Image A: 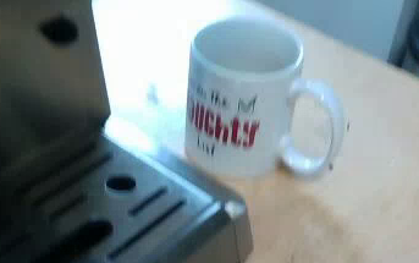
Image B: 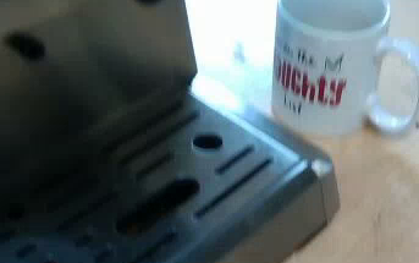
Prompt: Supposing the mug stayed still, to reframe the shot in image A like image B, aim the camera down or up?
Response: down

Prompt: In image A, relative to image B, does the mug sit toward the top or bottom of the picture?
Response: bottom

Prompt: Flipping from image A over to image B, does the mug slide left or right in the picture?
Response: right

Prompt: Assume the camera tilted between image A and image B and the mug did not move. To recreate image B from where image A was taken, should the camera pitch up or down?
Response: down

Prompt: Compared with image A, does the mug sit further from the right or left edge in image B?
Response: left

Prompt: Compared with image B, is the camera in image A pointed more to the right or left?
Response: right

